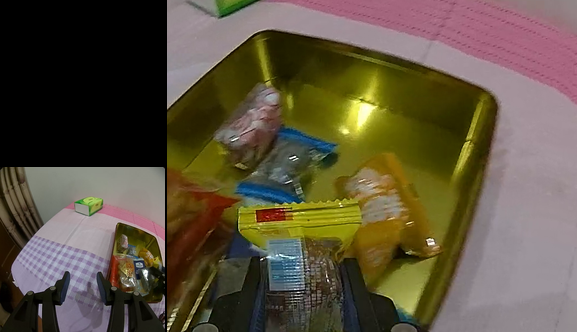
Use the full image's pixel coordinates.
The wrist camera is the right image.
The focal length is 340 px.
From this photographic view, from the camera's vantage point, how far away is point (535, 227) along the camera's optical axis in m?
0.20

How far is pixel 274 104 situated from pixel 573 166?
222 millimetres

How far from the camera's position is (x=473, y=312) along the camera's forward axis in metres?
0.17

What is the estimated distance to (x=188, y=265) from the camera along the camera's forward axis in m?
0.15

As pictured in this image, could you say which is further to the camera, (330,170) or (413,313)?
(330,170)

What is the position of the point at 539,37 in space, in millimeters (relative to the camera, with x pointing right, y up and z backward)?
(195, 143, -333)

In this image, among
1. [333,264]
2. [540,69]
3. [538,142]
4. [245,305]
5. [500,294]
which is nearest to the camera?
[245,305]

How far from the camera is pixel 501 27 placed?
339 mm

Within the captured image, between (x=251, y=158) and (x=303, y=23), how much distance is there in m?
0.19

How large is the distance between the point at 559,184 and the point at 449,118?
93 mm

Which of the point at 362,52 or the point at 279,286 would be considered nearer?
the point at 279,286

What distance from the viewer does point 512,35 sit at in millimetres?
330

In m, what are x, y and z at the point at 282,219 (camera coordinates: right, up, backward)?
(-0.030, -0.018, -0.110)

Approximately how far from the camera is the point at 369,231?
0.16 m

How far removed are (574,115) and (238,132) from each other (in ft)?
0.89

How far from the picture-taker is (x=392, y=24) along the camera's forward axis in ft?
1.07

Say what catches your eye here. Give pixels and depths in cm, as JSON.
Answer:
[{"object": "gold tin", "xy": [361, 83], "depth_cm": 23.5}]

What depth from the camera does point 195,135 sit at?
0.668 ft
